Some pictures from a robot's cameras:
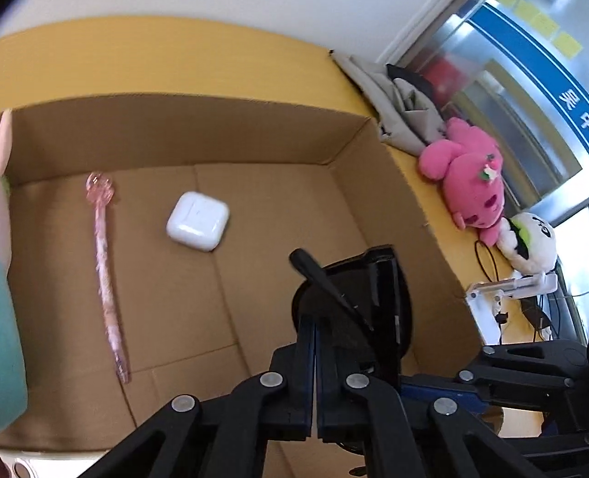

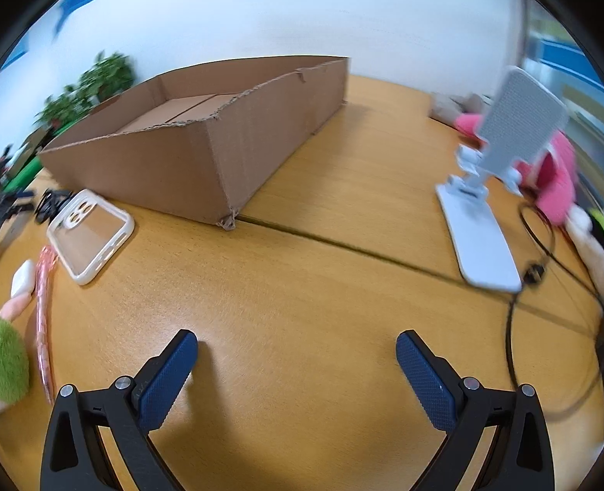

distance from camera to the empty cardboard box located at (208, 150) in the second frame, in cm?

11.2

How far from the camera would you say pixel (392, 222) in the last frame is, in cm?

16.9

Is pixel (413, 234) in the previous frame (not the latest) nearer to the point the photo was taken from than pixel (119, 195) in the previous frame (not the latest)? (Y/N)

N

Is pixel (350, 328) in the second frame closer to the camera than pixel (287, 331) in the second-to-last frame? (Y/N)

Y

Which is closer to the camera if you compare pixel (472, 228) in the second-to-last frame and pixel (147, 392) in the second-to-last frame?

pixel (147, 392) in the second-to-last frame

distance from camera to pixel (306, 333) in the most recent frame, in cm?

11.7

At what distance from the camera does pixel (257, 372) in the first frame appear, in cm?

18.6

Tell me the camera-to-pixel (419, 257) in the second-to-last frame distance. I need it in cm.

24.7

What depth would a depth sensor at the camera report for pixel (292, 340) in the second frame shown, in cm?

11.4

